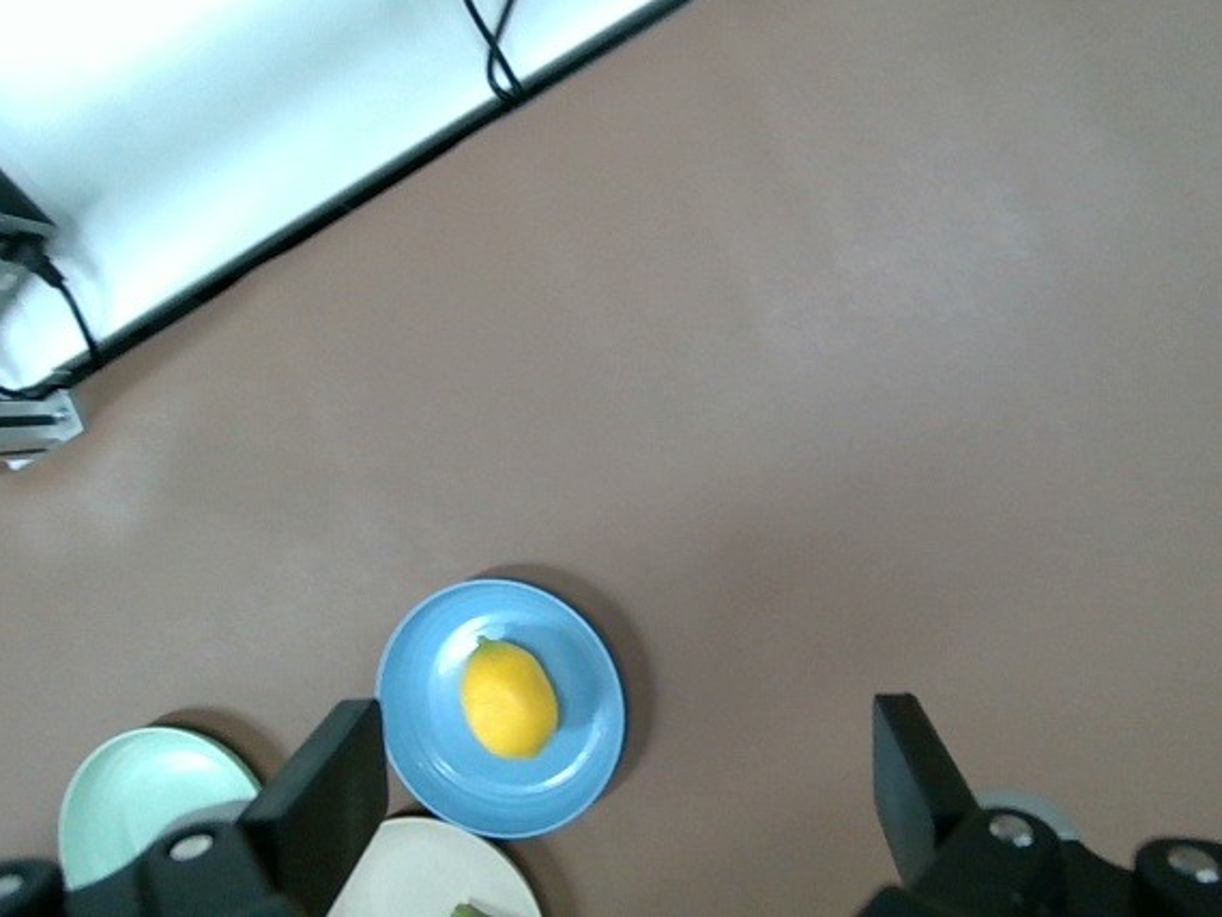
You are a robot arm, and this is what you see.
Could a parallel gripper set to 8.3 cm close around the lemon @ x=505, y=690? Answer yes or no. yes
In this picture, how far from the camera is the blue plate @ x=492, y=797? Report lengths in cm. Roughly 64.4 cm.
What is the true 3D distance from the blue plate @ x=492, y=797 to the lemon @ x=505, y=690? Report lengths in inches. I get 4.8 in.
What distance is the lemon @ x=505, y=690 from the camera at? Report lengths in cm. Close to 58.7 cm.
